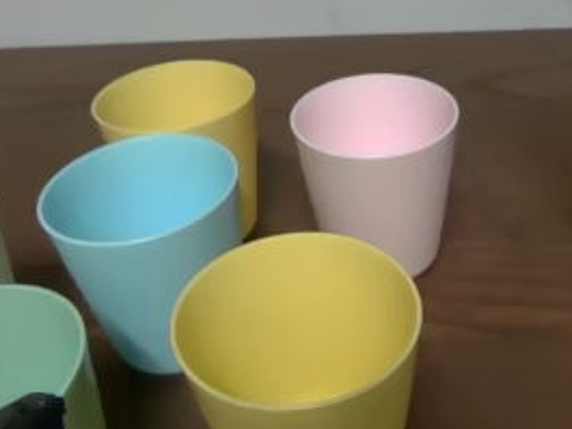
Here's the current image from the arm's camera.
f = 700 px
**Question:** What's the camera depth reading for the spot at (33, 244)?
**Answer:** The distance between the camera and the spot at (33, 244) comes out to 40.5cm.

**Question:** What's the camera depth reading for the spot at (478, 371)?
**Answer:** The distance between the camera and the spot at (478, 371) comes out to 29.3cm.

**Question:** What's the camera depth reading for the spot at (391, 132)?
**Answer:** The distance between the camera and the spot at (391, 132) comes out to 35.0cm.

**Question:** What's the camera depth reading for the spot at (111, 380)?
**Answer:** The distance between the camera and the spot at (111, 380) comes out to 31.8cm.

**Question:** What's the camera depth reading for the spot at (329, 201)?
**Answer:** The distance between the camera and the spot at (329, 201) comes out to 32.2cm.

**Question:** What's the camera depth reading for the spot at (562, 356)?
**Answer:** The distance between the camera and the spot at (562, 356) comes out to 29.3cm.

